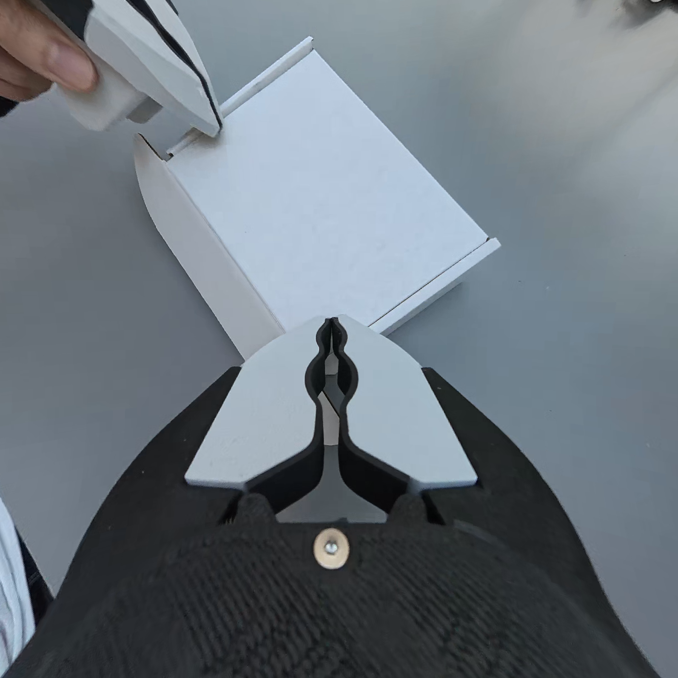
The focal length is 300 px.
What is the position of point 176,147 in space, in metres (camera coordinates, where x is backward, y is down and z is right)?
(-0.165, -0.107, -0.090)

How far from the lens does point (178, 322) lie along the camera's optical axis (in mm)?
211

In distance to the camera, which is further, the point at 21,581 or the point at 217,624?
the point at 21,581

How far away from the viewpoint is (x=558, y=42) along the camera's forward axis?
21.2 centimetres

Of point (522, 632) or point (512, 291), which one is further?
point (512, 291)

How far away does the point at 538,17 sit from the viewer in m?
0.216

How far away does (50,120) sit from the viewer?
246 mm

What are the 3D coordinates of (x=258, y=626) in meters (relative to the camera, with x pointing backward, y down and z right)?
(-0.042, 0.040, -0.011)

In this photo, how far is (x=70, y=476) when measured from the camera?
8.02 inches

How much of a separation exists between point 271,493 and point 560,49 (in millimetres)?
321

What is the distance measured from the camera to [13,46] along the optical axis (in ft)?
0.405

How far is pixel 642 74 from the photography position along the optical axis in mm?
203

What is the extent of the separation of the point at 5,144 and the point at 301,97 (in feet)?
0.899

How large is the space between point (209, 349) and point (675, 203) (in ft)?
1.009

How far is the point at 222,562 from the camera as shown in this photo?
4.8 cm

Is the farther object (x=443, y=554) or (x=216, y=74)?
(x=216, y=74)

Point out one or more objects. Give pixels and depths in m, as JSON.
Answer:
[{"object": "grey tabletop", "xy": [557, 131], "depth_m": 0.203}, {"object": "white cardboard box", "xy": [314, 205], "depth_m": 0.157}]

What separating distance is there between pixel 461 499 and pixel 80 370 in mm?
259
